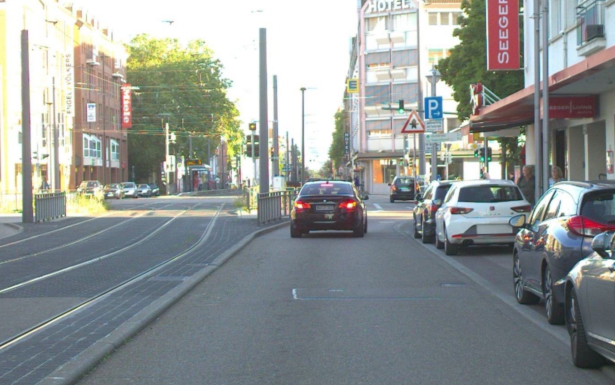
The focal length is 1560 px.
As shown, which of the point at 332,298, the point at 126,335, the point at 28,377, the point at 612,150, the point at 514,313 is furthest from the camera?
the point at 612,150

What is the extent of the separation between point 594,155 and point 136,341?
28629mm

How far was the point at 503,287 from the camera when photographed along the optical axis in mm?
21537

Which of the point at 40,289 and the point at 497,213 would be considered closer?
the point at 40,289

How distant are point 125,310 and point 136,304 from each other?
70cm

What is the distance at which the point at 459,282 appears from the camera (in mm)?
23239

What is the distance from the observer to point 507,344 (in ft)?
47.9

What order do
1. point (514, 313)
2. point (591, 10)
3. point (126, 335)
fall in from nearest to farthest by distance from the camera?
1. point (126, 335)
2. point (514, 313)
3. point (591, 10)

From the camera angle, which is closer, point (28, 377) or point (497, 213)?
point (28, 377)

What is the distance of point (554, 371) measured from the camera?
12.5 metres

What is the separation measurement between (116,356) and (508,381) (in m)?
3.34

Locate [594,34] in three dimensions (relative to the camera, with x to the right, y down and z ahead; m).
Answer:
(7.27, -3.97, 39.25)

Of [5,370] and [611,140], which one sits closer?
[5,370]

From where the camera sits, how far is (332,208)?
3912 cm

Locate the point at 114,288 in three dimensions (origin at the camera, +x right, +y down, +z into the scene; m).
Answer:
(-2.58, 1.27, 20.82)

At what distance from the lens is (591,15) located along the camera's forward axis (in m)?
41.3

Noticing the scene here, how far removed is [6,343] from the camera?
14.0 m

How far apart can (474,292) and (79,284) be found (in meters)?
5.62

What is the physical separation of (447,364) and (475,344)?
62.4 inches

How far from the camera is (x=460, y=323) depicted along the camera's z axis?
16.7 metres

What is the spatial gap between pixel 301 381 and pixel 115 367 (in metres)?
1.78

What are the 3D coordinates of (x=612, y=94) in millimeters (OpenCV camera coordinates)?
(7071, -2252, 35865)

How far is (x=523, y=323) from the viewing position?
656 inches
